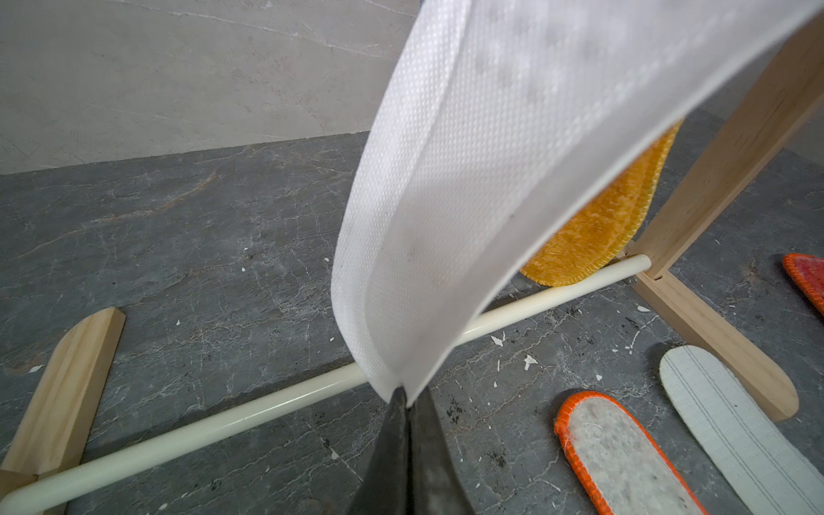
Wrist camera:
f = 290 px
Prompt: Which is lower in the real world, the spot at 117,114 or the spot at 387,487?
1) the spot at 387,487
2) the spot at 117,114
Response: 2

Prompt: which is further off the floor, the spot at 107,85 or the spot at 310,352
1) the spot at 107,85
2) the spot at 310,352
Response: 1

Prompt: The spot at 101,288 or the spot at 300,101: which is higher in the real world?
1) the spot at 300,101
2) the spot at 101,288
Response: 1

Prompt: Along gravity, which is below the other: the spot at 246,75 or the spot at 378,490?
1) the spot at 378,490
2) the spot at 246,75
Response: 2

